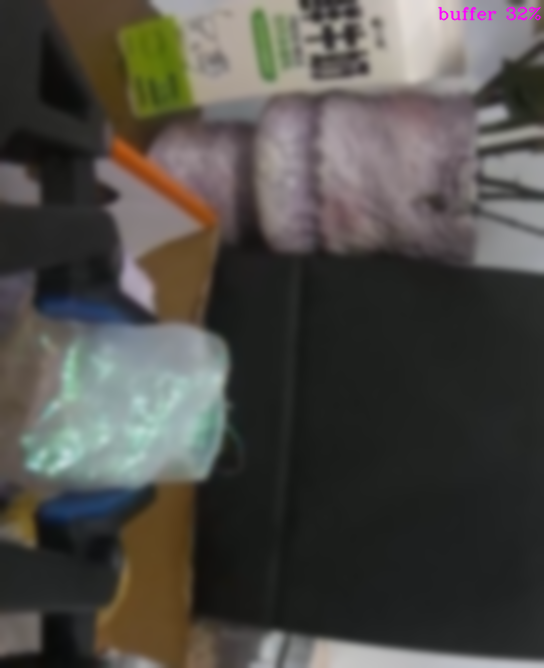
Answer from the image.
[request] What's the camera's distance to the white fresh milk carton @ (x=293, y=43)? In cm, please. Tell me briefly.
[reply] 33.3 centimeters.
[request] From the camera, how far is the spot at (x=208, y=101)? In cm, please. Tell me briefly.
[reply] 37.4 centimeters.
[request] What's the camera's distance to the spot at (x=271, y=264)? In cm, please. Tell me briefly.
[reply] The camera is 37.1 centimeters from the spot at (x=271, y=264).
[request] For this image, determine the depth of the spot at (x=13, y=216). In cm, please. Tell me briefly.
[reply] That's 6.9 centimeters.
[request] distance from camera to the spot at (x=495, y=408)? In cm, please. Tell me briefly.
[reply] Estimated at 32.5 centimeters.
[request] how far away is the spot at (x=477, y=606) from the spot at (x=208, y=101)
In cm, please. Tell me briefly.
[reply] Approximately 38.1 centimeters.
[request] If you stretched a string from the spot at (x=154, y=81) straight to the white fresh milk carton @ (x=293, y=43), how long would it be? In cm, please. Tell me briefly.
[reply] They're about 10.3 centimeters apart.
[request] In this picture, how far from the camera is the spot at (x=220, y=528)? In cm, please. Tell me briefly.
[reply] Roughly 36.1 centimeters.
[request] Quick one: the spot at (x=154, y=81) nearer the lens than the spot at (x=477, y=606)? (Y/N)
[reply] N.
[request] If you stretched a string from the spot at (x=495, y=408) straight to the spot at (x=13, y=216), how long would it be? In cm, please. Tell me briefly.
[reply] It comes to 31.4 centimeters.
